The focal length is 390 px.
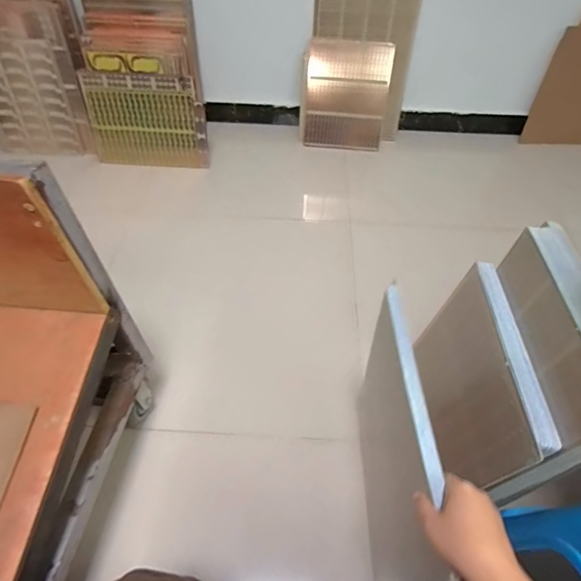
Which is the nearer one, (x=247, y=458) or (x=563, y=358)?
(x=563, y=358)

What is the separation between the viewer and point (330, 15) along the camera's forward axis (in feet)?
4.923

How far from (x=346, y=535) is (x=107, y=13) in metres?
1.841

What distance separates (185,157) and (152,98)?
230 mm

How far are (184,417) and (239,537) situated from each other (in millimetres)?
289

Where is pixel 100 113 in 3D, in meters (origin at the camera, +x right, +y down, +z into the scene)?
(-0.706, -0.658, 1.442)

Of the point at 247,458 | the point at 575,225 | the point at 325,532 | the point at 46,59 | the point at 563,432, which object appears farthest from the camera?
the point at 575,225

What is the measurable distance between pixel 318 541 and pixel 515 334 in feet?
1.943

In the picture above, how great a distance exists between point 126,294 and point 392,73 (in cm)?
135.5

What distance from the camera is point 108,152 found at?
1523mm

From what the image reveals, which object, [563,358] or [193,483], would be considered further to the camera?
[193,483]

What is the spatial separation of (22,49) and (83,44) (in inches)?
7.88

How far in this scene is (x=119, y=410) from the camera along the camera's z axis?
74.5 centimetres

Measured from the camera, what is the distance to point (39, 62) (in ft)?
4.575

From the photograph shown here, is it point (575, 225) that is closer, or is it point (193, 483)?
point (193, 483)

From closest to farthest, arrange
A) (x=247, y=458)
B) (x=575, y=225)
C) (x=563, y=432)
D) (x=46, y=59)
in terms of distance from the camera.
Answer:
(x=563, y=432), (x=247, y=458), (x=46, y=59), (x=575, y=225)

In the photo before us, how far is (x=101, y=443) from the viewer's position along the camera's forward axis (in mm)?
696

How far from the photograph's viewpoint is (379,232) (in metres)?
1.640

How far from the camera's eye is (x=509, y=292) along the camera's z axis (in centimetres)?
65.1

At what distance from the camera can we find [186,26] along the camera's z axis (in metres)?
1.477

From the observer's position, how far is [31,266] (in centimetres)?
56.1

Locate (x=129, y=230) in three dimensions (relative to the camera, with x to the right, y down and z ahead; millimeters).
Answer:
(-584, -219, 1413)

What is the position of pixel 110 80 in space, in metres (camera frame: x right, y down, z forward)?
(-0.644, -0.752, 1.391)
